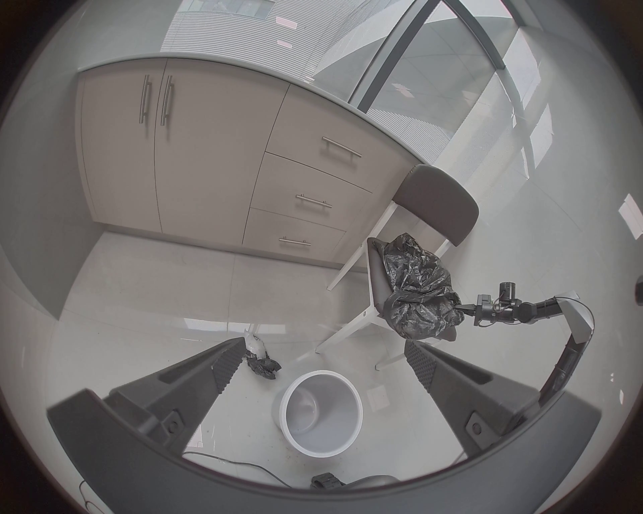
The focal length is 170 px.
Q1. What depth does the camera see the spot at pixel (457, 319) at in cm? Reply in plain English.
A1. The z-distance from the camera to the spot at pixel (457, 319) is 44.1 cm.

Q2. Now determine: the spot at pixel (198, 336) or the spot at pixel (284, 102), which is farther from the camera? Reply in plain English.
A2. Comparing the spot at pixel (198, 336) with the spot at pixel (284, 102), the object at greater depth is the spot at pixel (198, 336).

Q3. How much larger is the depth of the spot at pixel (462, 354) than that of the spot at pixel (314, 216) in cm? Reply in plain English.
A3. With the spot at pixel (314, 216) set to zero depth, the spot at pixel (462, 354) sits at 11.2 cm.

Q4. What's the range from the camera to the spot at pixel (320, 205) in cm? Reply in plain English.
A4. The range from the camera to the spot at pixel (320, 205) is 69.1 cm.

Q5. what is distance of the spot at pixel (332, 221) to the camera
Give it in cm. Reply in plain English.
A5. The spot at pixel (332, 221) is at a depth of 76.6 cm.

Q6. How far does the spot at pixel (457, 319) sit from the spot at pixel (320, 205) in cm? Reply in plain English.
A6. Going straight from the spot at pixel (320, 205) to the spot at pixel (457, 319) covers 64.3 cm.

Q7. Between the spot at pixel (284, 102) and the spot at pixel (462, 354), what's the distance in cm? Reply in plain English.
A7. A straight line from the spot at pixel (284, 102) to the spot at pixel (462, 354) would be 154.1 cm long.

